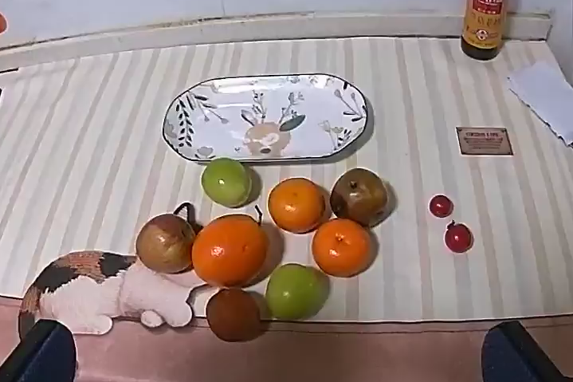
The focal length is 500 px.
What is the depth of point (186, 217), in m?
0.610
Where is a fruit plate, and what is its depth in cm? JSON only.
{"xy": [264, 119], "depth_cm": 68.3}
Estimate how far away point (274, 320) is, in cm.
51.6
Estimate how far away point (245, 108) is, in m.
0.699
